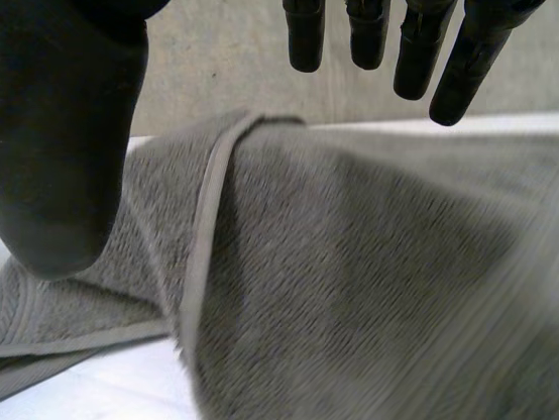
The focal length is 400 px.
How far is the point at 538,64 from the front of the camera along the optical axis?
509mm

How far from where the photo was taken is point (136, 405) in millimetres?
225

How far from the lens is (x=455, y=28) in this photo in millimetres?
531

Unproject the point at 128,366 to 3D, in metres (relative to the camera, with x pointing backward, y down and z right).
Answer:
(-0.249, 0.098, -0.094)

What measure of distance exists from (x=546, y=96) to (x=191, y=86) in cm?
57.1

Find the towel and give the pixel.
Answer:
(374, 276)

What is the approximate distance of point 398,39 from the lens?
0.563m

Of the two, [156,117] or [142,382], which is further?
[156,117]

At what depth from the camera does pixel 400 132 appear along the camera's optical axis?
1.818ft

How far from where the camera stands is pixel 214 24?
26.39 inches

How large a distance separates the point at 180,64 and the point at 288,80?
215 millimetres

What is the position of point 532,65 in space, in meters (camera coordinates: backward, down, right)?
(-0.512, -0.191, 0.333)

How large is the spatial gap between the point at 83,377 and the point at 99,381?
0.044 feet

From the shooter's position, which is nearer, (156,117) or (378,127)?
(378,127)

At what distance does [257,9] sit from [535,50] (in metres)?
0.404

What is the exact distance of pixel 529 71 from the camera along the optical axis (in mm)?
516

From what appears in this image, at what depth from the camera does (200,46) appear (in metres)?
0.698

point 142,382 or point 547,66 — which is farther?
point 547,66
